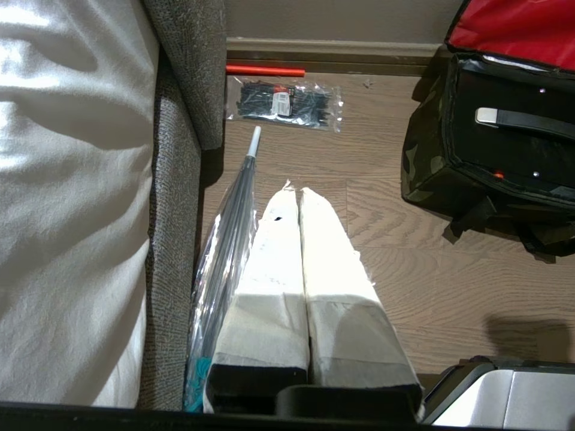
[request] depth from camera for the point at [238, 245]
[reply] about 26.8 inches
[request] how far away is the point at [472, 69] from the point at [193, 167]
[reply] about 19.3 inches
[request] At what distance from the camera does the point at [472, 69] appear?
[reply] about 26.4 inches
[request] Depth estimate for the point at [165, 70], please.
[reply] about 16.7 inches
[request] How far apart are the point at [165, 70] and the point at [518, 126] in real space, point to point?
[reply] about 21.1 inches
